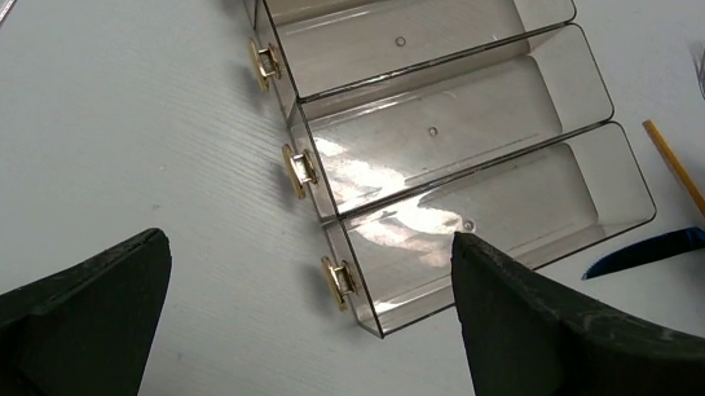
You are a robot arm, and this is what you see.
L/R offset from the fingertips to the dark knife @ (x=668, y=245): 29 cm to the right
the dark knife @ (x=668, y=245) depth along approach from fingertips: 15 cm
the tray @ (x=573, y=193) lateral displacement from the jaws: 21 cm to the right
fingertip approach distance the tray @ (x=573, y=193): 18 cm
